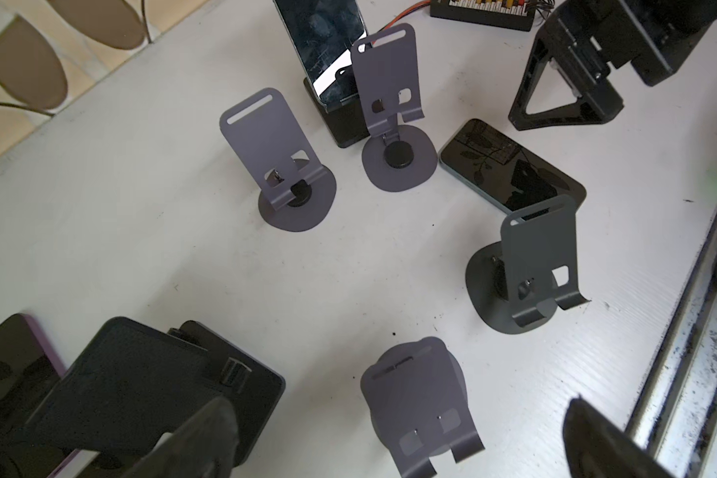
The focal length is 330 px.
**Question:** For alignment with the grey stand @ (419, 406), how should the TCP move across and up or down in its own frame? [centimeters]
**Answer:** Move 1.3 centimeters right and 10.3 centimeters down.

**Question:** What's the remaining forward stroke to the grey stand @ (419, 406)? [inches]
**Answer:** The grey stand @ (419, 406) is 3.1 inches ahead.

